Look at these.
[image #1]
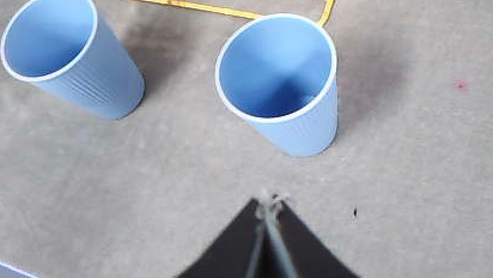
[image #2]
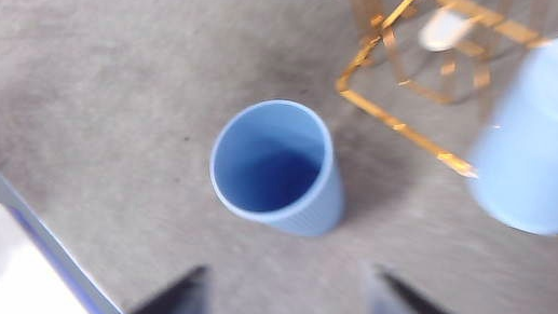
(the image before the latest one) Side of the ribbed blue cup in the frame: left.
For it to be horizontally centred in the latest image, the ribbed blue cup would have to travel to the left.
